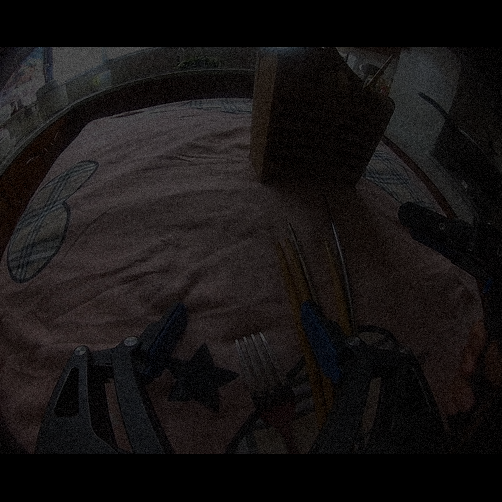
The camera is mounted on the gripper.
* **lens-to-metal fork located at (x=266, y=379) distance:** 99 mm
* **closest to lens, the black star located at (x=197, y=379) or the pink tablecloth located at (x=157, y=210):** the black star
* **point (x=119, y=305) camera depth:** 110 mm
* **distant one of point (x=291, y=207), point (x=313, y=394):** point (x=291, y=207)
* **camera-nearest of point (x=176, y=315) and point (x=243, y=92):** point (x=176, y=315)
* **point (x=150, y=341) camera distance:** 74 mm
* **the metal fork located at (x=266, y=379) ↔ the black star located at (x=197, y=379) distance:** 42 mm
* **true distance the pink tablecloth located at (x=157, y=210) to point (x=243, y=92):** 1231 mm
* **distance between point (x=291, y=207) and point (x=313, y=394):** 159 mm
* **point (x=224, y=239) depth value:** 150 mm
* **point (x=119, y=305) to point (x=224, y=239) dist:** 94 mm
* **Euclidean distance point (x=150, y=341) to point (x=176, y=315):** 28 mm
